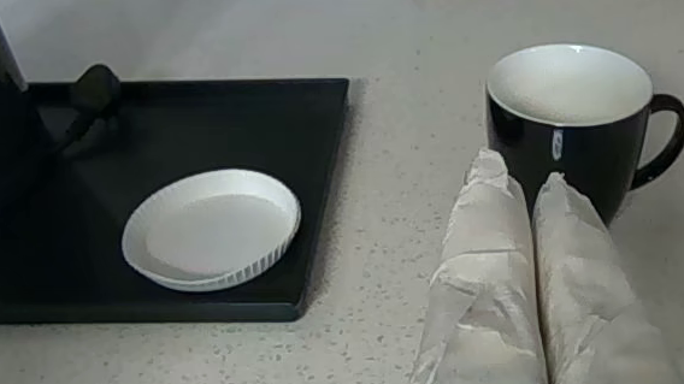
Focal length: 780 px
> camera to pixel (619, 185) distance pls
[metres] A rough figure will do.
Estimated at 0.43 m.
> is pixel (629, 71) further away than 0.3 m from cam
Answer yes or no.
Yes
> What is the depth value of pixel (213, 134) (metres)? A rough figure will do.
I'd estimate 0.58 m.
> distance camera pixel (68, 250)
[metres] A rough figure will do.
Looks like 0.49 m.
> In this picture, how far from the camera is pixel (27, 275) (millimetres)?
Depth: 476 mm.
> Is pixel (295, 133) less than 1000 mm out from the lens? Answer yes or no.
Yes
